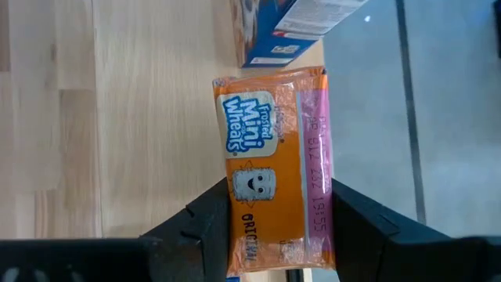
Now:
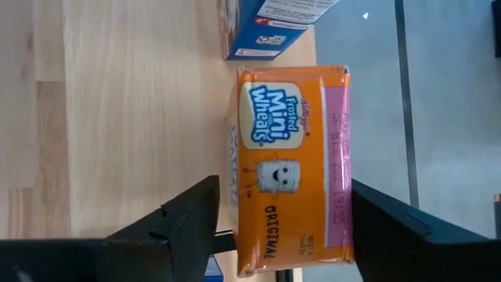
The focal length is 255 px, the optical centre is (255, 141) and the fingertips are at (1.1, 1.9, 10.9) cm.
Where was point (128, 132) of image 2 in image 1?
[153, 137]
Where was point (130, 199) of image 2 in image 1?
[154, 199]
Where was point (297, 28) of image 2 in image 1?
[309, 39]
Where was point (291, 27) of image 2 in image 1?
[305, 38]
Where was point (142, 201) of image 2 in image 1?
[166, 201]
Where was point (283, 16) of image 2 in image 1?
[299, 29]
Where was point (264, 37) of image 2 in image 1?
[280, 47]
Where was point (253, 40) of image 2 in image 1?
[269, 49]
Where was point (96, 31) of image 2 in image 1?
[123, 43]
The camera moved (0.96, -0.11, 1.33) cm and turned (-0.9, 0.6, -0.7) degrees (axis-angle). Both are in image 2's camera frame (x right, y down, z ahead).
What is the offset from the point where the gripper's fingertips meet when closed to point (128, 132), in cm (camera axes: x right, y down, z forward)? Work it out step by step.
Match in image 1: (153, 137)
Lens distortion: small
Without the rotation = (153, 137) rotated by (0.9, -0.6, 0.7) degrees = (150, 132)
Disparity in x = 150 - 128 = 22 px
Pixels from centre = 150 - 255 = -105 px
Depth = (focal length * move right - pixels from centre * move ahead) / disparity = (255 * 0.96 - (-105) * 1.33) / 22 = (244.8 - (-139.65)) / 22 = 384.45 / 22 = 17.5 cm
Right of the camera = (x - centre x) * depth / focal length = (128 - 255) * 17.5 / 255 = -8.7 cm
Down from the camera = (y - centre y) * depth / focal length = (132 - 141) * 17.5 / 255 = -0.6 cm
From the fingertips = (right, down, depth) - fingertips = (-8.7, -0.6, 17.5) - (1.1, 1.9, 10.9) = (-9.8, -2.5, 6.6) cm
Is that point where the fingertips would close? no
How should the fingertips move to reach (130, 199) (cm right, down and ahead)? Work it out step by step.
Match in image 1: (154, 199)
Lens distortion: small
Without the rotation = (154, 199) rotated by (0.9, -0.6, 0.7) degrees = (151, 194)
Disparity in x = 151 - 130 = 21 px
Pixels from centre = 151 - 255 = -104 px
Depth = (focal length * move right - pixels from centre * move ahead) / disparity = (255 * 0.96 - (-104) * 1.33) / 21 = (244.8 - (-138.32)) / 21 = 383.12 / 21 = 18.2 cm
Right of the camera = (x - centre x) * depth / focal length = (130 - 255) * 18.2 / 255 = -8.9 cm
Down from the camera = (y - centre y) * depth / focal length = (199 - 141) * 18.2 / 255 = 4.1 cm
From the fingertips = (right, down, depth) - fingertips = (-8.9, 4.1, 18.2) - (1.1, 1.9, 10.9) = (-10.0, 2.2, 7.3) cm
Is that point where the fingertips would close? no
